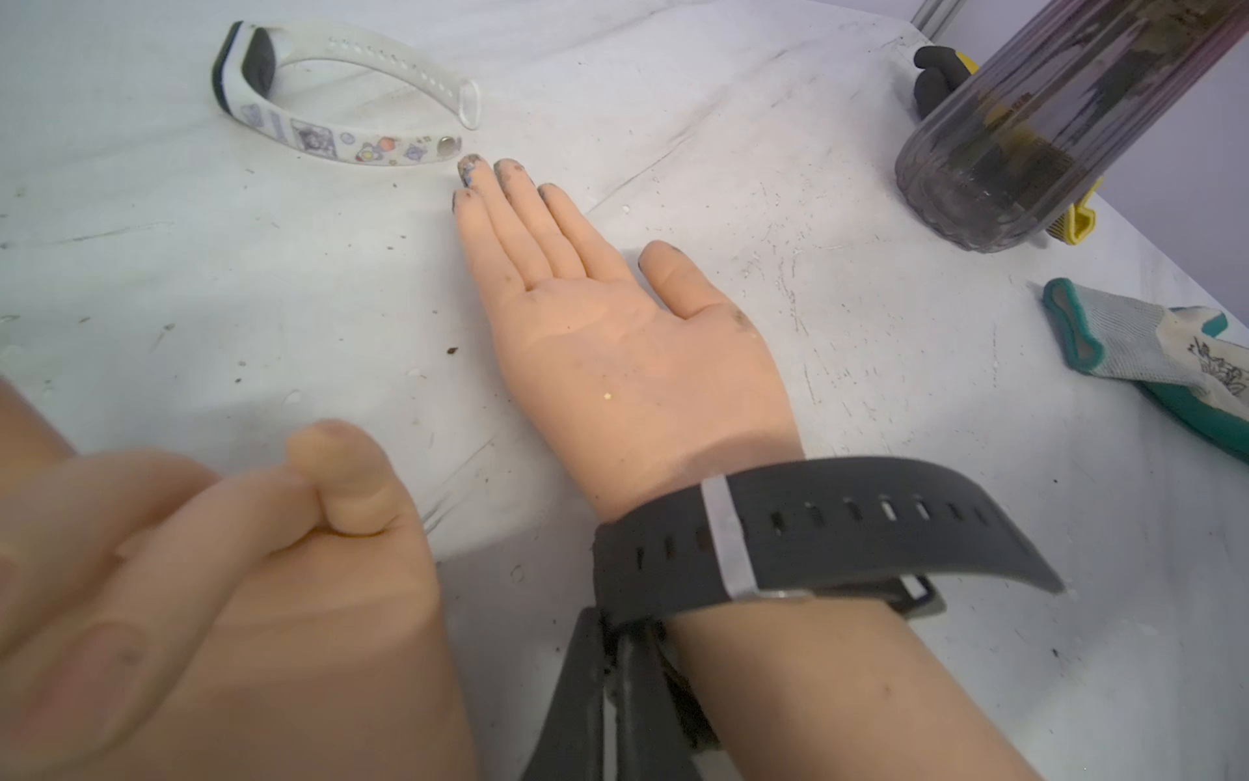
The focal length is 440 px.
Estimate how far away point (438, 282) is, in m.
0.166
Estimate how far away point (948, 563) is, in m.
0.079
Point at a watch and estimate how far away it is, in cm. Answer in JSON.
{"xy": [262, 47], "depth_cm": 18.5}
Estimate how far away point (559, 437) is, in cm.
12.3
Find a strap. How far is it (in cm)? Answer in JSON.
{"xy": [843, 522], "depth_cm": 8.6}
